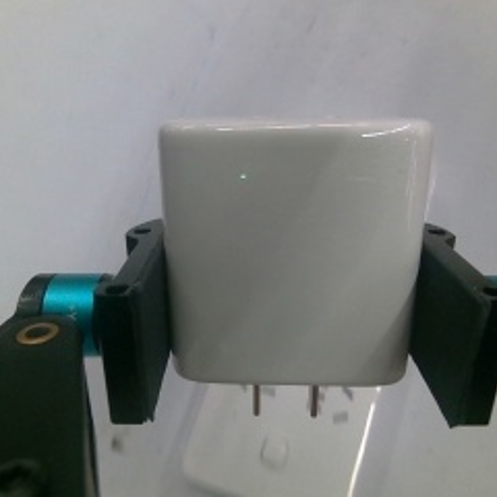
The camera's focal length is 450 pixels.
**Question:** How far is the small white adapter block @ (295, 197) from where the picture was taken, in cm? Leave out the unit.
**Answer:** 8.1

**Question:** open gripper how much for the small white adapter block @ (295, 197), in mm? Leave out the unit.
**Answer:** 48

